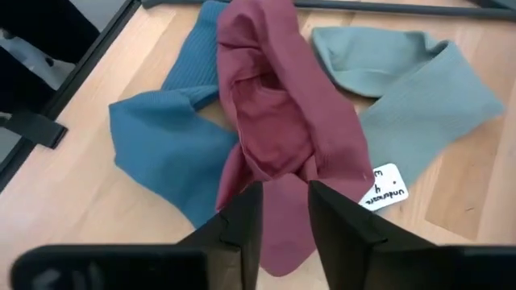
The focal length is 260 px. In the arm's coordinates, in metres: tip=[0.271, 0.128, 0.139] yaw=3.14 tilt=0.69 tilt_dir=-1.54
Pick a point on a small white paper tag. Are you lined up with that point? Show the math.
Small white paper tag: pixel (387, 184)
Spot straight below the gripper: (276, 209)
Error right in the picture ≈ 0.109 m
Error up in the picture ≈ 0.028 m
Picture right, in the arm's axes = (cos(yaw), sin(yaw)) = (cos(3.14), sin(3.14)) = (-1.000, 0.002)
Picture up, in the arm's axes = (-sin(yaw), cos(yaw)) = (-0.002, -1.000)
Move = error right · picture right + error up · picture up = 0.109 · (-1.000, 0.002) + 0.028 · (-0.002, -1.000) = (-0.109, -0.028) m
New position = tip + move = (0.271, 0.128) + (-0.109, -0.028) = (0.162, 0.100) m
Distance to move = √((-0.109)² + (-0.028)²) = 0.113 m
Lined up (within 0.02 m)? 0.113 ≥ 0.02, so no
